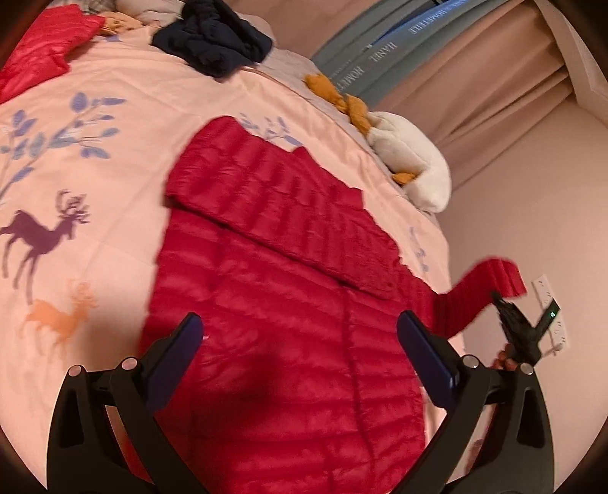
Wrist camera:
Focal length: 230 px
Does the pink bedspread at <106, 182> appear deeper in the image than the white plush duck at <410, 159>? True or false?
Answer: false
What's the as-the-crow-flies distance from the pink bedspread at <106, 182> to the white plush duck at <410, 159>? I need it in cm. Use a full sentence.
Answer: The direct distance between the pink bedspread at <106, 182> and the white plush duck at <410, 159> works out to 88.2 cm.
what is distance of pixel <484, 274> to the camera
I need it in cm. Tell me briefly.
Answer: Pixel <484, 274> is at a depth of 36.5 cm.
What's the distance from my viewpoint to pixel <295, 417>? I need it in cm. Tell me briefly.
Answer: Pixel <295, 417> appears at a camera distance of 15.9 cm.
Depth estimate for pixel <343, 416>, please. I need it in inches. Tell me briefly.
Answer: Pixel <343, 416> has a depth from the camera of 7.2 in.
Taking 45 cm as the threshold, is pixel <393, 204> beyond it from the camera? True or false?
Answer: true
